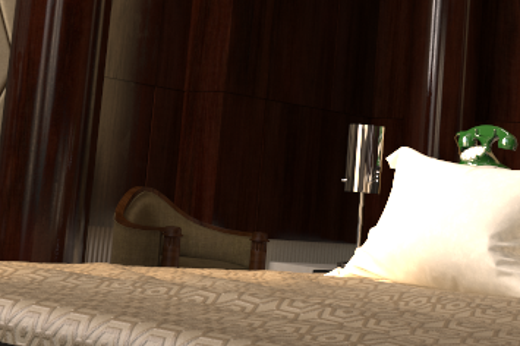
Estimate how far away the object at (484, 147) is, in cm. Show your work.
Edge pixels: (456, 143), (517, 143)
True size ~ 16.6 cm
Size in pixels = 517 - 456 = 61 px
Focal length ~ 1300 px
Depth = focal length * true size / size in pixels = 1300 * 16.6 / 61 = 353.8 cm
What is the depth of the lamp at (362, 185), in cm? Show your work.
Edge pixels: (366, 123), (357, 248)
True size ~ 33.7 cm
Size in pixels = sqrt((366 - 357)**2 + (248 - 123)**2) = 125 px
Depth = focal length * true size / size in pixels = 1300 * 33.7 / 125 = 350.5 cm
